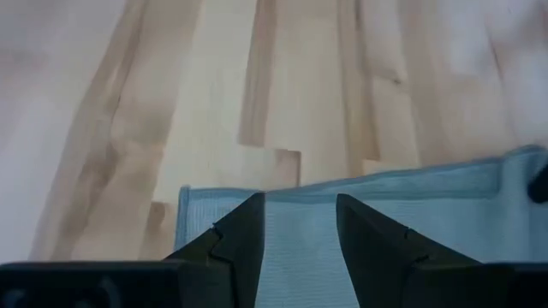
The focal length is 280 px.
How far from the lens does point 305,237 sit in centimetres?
16.8

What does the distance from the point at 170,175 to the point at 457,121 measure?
219mm

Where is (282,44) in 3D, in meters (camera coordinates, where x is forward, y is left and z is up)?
(0.224, -0.005, 0.090)

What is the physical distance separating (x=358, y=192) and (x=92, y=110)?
18.2cm

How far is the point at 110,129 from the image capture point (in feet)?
0.578

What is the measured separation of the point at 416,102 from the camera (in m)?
0.221

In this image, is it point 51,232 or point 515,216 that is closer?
point 51,232

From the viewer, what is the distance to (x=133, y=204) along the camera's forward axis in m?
0.161

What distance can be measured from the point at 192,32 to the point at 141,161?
11.1cm

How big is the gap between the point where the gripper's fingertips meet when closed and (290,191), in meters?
0.068

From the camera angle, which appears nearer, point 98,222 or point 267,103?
point 98,222

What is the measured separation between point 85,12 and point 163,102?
0.101 m

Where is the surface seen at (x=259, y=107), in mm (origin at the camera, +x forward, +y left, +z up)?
(198, 12, 35)

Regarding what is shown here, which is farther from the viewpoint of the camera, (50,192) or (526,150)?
(526,150)

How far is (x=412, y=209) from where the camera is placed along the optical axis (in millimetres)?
184

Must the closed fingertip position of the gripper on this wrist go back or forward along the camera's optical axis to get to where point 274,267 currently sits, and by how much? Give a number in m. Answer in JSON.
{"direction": "forward", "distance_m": 0.049}

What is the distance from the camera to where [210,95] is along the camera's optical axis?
196 mm

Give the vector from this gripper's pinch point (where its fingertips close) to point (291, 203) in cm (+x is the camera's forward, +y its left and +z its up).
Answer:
(6.5, 0.1, -1.0)

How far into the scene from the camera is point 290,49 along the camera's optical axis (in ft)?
0.731

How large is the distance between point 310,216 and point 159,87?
5.32 inches

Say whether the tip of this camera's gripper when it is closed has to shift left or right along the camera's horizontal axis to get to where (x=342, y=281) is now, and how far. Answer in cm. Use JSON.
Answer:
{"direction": "right", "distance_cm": 2.9}

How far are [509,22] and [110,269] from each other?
38.5 centimetres

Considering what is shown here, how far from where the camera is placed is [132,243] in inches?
6.02

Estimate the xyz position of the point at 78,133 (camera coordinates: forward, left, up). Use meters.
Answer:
(0.172, 0.124, 0.014)

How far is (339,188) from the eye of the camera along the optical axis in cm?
18.3
